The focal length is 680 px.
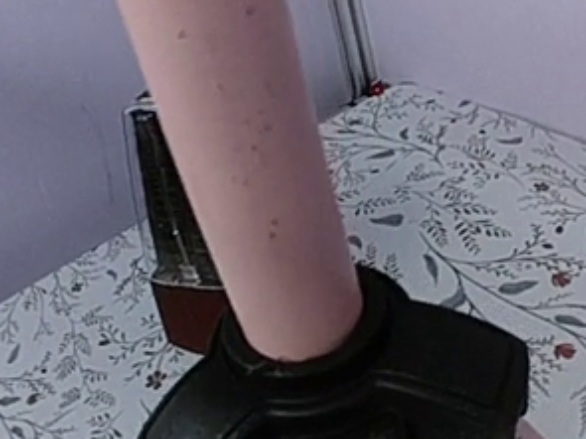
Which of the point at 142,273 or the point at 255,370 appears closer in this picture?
the point at 255,370

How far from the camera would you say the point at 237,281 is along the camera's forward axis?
0.088m

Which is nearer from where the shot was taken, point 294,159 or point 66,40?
point 294,159

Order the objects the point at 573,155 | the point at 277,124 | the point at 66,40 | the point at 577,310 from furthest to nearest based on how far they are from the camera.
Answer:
the point at 66,40 → the point at 573,155 → the point at 577,310 → the point at 277,124

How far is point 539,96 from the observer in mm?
656

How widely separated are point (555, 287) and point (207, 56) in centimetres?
46.5

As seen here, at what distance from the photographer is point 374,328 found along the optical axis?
96 mm

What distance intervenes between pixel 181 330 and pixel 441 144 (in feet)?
1.109

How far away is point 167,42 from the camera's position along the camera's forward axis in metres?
0.069

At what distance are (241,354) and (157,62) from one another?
45 millimetres

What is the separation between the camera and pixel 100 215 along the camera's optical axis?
0.772 meters

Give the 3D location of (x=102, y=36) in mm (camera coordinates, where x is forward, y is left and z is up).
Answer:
(698, 209, 196)

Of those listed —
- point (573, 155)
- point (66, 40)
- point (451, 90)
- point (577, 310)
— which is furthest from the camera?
point (451, 90)

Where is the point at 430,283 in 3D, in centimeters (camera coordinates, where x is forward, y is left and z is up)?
(52.5, -10.8, -5.0)

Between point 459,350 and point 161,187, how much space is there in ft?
1.306

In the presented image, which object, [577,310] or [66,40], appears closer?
[577,310]

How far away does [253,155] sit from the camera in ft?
0.253

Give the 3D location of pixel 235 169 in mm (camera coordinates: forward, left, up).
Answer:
(78, 7, 6)

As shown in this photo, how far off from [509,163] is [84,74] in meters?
0.454

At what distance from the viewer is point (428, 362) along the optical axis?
94mm

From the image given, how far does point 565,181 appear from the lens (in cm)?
58.6

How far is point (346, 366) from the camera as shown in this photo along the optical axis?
0.094 meters
